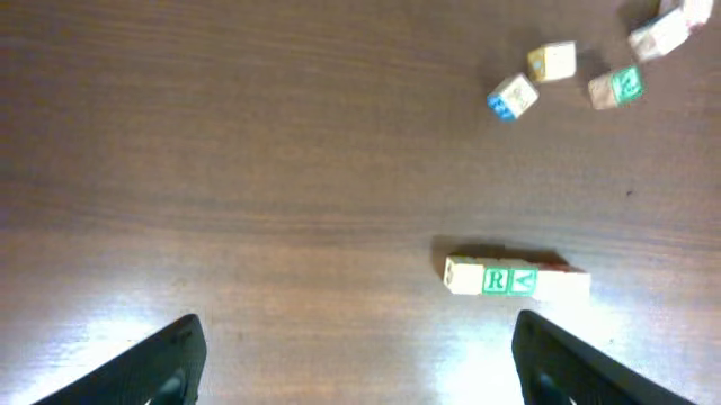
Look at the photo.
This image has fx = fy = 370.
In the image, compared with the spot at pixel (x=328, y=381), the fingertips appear higher.
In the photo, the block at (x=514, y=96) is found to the right of the gripper.
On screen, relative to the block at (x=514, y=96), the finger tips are lower.
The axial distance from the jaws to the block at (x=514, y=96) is 29 centimeters.
